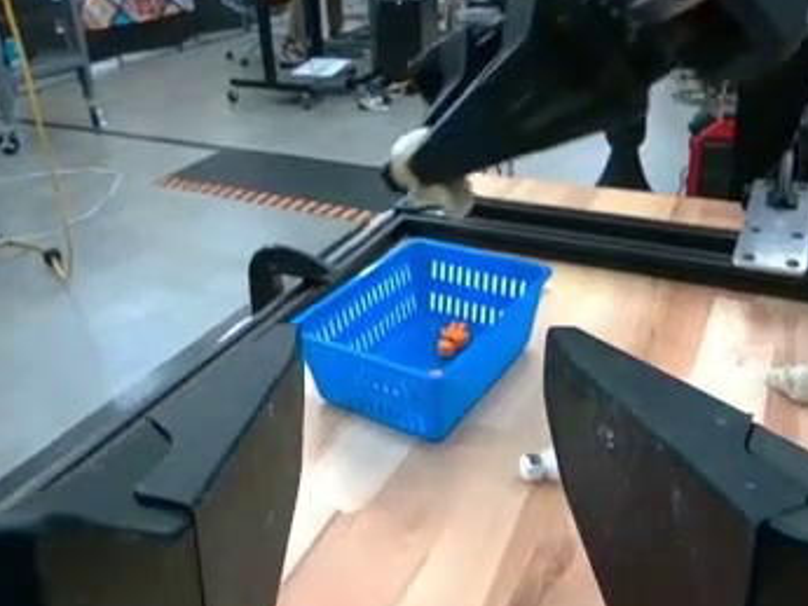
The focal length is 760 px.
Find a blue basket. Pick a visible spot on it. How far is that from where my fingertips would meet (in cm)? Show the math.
Where the fingertips would meet: at (428, 359), depth ≈ 11.0 cm
Blue basket: at (436, 281), depth ≈ 56.8 cm
Ahead = object depth - fingertip depth = 56.8 - 11.0 = 45.8 cm
Right of the fingertips ≈ 4.9 cm
Down from the fingertips ≈ 2.2 cm
Distance = √(ahead² + right² + down²) = √(45.8² + 4.9² + 2.2²) = 46.1 cm
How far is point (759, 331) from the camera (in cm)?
52.3
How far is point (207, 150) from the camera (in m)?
3.798
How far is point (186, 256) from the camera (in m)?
2.732
